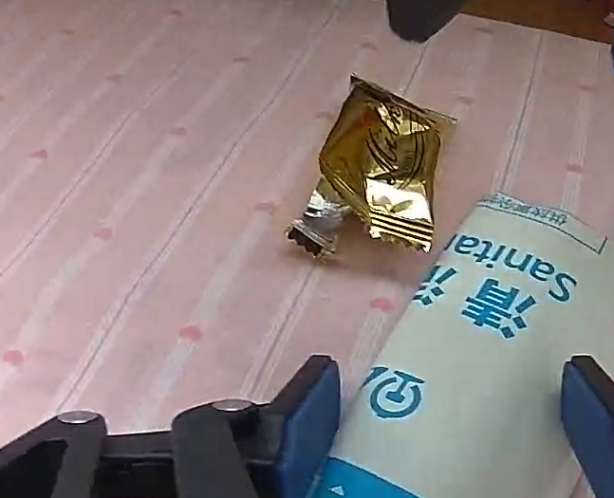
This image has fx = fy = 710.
What is the distance between the camera and the point at [37, 451]? In millimetres, please.
94 mm.
Is the point at [199, 315] more distant from the camera than 90 mm? Reply YES or NO.
YES.
Please determine whether the point at [79, 114] is closer to the camera than the point at [145, 213]. Reply YES or NO.
NO.
Quick sanity check: the point at [327, 196] more than 300 mm out from the camera? Reply YES or NO.
NO.
